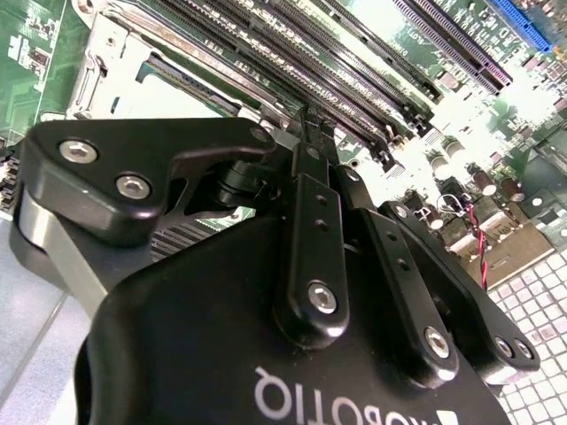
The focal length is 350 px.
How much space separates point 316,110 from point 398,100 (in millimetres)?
34

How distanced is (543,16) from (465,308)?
0.094 meters

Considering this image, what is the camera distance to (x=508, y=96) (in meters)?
0.147

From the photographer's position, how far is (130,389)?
49 millimetres

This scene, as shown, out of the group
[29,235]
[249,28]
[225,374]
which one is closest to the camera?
[225,374]

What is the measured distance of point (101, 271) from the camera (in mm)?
68

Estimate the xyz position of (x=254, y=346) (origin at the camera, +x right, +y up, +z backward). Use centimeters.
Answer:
(-0.5, -2.4, -6.2)

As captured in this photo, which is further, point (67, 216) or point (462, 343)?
point (462, 343)

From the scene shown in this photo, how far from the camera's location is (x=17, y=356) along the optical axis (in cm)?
14.7

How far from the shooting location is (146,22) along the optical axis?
12.9cm

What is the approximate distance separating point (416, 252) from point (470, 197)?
0.071m

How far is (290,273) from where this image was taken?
0.237 feet

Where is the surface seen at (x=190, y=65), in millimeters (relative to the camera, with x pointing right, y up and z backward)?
(-36, 58, -138)

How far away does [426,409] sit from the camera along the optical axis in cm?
7.0

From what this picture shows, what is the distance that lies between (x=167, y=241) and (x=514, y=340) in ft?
0.545

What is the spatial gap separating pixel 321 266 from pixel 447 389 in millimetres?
39

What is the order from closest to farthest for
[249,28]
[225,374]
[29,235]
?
1. [225,374]
2. [29,235]
3. [249,28]

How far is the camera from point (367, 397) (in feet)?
0.214

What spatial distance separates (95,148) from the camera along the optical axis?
0.077 meters

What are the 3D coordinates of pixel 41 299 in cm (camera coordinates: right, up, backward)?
(-11.6, -4.3, -16.7)

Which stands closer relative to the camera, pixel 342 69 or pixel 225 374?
pixel 225 374

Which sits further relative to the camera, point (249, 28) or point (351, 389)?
point (249, 28)
